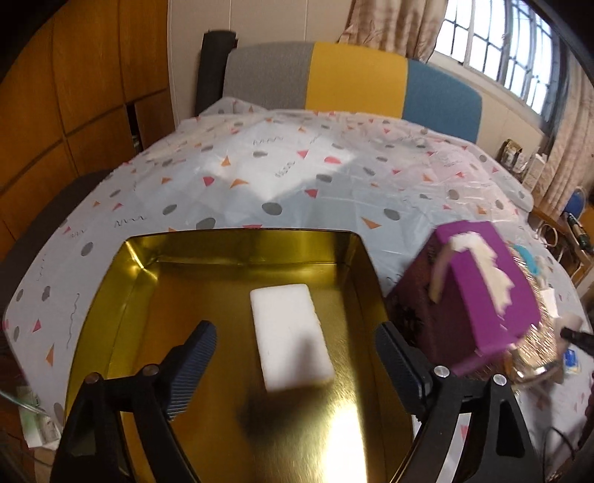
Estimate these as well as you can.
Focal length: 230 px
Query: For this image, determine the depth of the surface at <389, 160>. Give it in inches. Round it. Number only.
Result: 21
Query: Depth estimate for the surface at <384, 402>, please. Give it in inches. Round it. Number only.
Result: 6
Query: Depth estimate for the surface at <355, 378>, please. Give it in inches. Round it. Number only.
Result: 7
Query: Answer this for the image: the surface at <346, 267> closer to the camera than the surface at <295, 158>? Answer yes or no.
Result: yes
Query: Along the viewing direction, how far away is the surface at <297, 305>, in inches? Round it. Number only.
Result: 8
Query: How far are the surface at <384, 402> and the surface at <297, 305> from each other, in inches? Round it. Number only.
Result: 5
